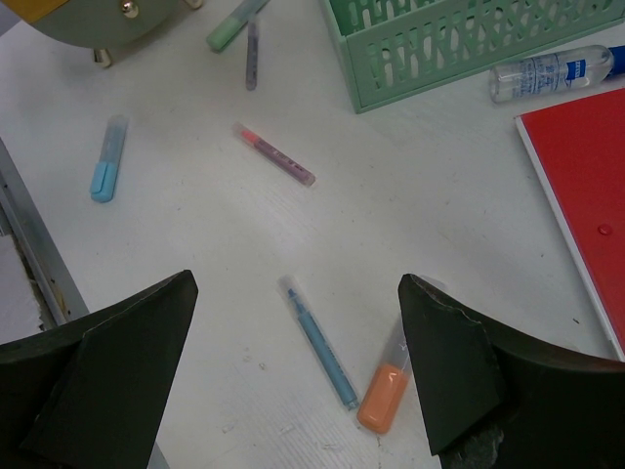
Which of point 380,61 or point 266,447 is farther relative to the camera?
point 380,61

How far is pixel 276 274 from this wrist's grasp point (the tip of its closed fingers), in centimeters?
19.4

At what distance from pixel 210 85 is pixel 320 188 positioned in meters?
0.216

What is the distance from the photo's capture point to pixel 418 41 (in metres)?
0.323

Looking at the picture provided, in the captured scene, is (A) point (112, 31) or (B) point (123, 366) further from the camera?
(A) point (112, 31)

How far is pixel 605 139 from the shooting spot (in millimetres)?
292

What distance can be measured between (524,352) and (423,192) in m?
0.271

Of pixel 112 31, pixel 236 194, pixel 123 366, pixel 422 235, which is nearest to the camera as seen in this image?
pixel 123 366

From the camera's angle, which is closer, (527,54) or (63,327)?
(63,327)

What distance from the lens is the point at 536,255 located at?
28.9 cm

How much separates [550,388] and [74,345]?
88mm

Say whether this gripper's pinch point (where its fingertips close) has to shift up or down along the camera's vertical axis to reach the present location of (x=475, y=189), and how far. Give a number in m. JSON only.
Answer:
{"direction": "up", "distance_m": 0.060}

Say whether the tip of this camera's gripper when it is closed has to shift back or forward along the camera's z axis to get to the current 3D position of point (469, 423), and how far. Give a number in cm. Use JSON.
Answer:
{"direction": "back", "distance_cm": 6.2}

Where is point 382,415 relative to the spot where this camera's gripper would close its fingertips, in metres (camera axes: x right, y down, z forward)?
(0.054, 0.104, 0.112)

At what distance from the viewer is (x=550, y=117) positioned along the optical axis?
1.015 ft

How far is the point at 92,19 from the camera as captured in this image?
46.5 centimetres

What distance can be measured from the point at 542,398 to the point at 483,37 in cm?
35.9

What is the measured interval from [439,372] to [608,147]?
286 millimetres

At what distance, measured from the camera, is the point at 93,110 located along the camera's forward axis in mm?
507

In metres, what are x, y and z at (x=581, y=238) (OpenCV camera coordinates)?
(0.191, -0.001, 0.269)

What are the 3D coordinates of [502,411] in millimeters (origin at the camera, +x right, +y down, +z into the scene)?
(37, 33, 74)

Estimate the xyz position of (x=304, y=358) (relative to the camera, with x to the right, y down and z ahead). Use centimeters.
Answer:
(-0.7, 9.4, 30.6)

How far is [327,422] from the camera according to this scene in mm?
282

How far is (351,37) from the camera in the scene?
0.308m

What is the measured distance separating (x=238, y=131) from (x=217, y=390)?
0.266m

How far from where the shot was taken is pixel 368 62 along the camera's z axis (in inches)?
13.12

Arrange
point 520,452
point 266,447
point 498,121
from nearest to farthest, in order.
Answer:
point 520,452
point 266,447
point 498,121
